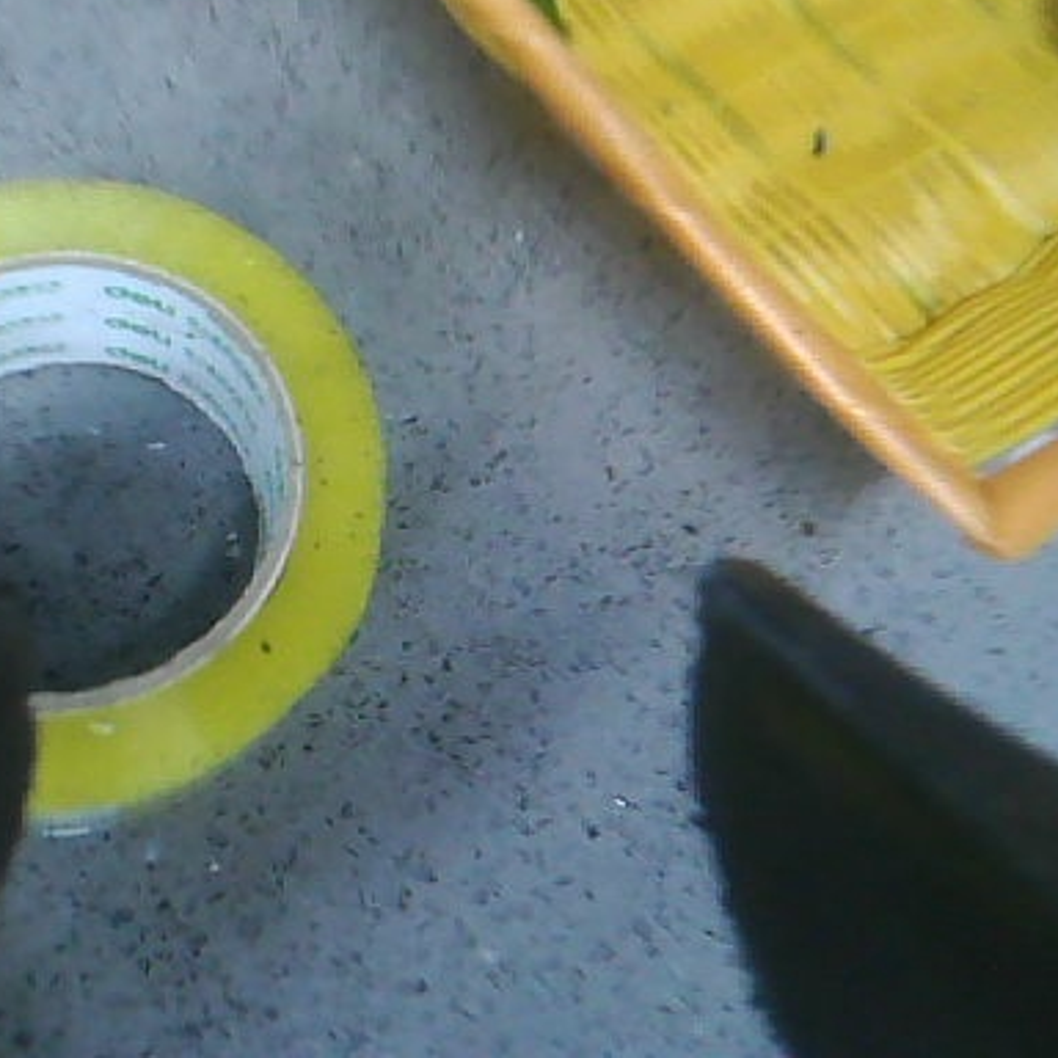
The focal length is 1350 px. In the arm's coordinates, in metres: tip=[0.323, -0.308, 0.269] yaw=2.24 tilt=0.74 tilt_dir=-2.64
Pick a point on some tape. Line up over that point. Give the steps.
Tape: at (23, 274)
Spot straight below the gripper: (202, 805)
Error right in the picture: about -0.042 m
Error up in the picture: about 0.088 m
Picture right, in the arm's axes = (cos(yaw), sin(yaw)) = (cos(2.24), sin(2.24)) = (-0.620, 0.784)
Picture up, in the arm's axes = (-sin(yaw), cos(yaw)) = (-0.784, -0.620)
Move = error right * picture right + error up * picture up = -0.042 * (-0.620, 0.784) + 0.088 * (-0.784, -0.620) = (-0.043, -0.087) m
Goal = tip + move = (0.323, -0.308) + (-0.043, -0.087) = (0.280, -0.395) m
Distance to move = sqrt((-0.043)^2 + (-0.087)^2) = 0.097 m
Lined up before moving (within 0.02 m)? 0.097 >= 0.02, so no
